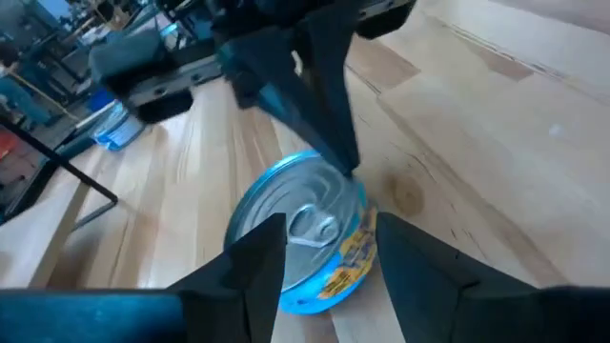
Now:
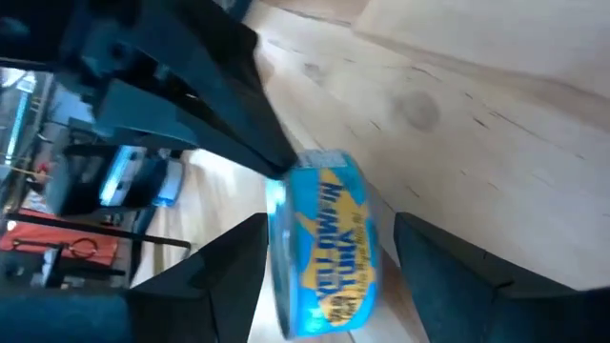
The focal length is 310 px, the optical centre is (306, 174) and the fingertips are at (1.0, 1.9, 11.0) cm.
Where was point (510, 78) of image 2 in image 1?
[490, 211]
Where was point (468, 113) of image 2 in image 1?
[447, 221]
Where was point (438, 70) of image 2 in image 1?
[435, 171]
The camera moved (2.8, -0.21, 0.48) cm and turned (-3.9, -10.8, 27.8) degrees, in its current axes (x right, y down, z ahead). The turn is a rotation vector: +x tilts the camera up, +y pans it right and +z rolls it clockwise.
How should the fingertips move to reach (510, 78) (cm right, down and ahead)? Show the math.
In image 1: (490, 211)
Lens distortion: small
With the camera's turn undone = (490, 211) rotated by (3.9, 10.8, -27.8) degrees = (569, 75)
Parallax in x = 569 - 510 = 59 px
Pixels from centre = 569 - 306 = 263 px
Depth = (focal length * move right - pixels from centre * move ahead) / parallax = (310 * 2.8 - 263 * 0.48) / 59 = (868 - 126.24) / 59 = 741.76 / 59 = 12.6 cm
Right of the camera = (x - centre x) * depth / focal length = (510 - 306) * 12.6 / 310 = 8.3 cm
Down from the camera = (y - centre y) * depth / focal length = (78 - 174) * 12.6 / 310 = -3.9 cm
From the fingertips = (right, down, depth) - fingertips = (8.3, -3.9, 12.6) - (1.0, 1.9, 11.0) = (7.3, -5.8, 1.6) cm
Between the fingers? no
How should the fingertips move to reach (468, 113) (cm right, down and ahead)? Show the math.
In image 1: (447, 221)
Lens distortion: small
With the camera's turn undone = (447, 221) rotated by (3.9, 10.8, -27.8) degrees = (524, 110)
Parallax in x = 524 - 468 = 56 px
Pixels from centre = 524 - 306 = 218 px
Depth = (focal length * move right - pixels from centre * move ahead) / parallax = (310 * 2.8 - 218 * 0.48) / 56 = (868 - 104.64) / 56 = 763.36 / 56 = 13.6 cm
Right of the camera = (x - centre x) * depth / focal length = (468 - 306) * 13.6 / 310 = 7.1 cm
Down from the camera = (y - centre y) * depth / focal length = (113 - 174) * 13.6 / 310 = -2.7 cm
From the fingertips = (right, down, depth) - fingertips = (7.1, -2.7, 13.6) - (1.0, 1.9, 11.0) = (6.1, -4.6, 2.6) cm
Between the fingers? no
